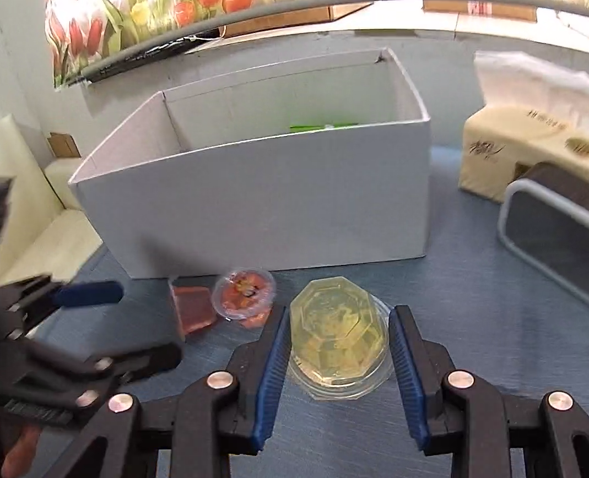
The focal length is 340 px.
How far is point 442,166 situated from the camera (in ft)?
1.120

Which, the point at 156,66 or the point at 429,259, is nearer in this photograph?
the point at 429,259

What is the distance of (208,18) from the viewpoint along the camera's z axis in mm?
444

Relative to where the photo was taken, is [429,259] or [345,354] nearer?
[345,354]

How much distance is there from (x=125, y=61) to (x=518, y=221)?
0.726m

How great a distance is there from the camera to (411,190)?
21.5 cm

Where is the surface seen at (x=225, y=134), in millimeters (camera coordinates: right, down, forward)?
(-91, -133, 414)

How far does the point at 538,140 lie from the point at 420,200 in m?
0.125

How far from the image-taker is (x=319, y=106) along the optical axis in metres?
0.376

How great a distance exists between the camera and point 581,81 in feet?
0.570

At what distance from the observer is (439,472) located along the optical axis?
14.4 centimetres

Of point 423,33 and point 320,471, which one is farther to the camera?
point 423,33

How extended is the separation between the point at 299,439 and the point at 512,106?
317 millimetres

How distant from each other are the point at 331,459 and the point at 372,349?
0.101 metres

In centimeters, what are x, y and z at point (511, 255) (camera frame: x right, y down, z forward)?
(17.6, 1.5, 23.6)

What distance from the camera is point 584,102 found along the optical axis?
0.182m

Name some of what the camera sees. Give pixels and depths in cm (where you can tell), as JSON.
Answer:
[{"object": "pale yellow jelly cup", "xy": [335, 330]}, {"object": "red cups", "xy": [244, 292], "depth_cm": 23.8}, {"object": "tissue pack", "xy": [531, 146], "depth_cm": 21.8}, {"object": "dark lidded container", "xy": [578, 245], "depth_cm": 17.3}]

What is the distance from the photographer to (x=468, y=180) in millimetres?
293
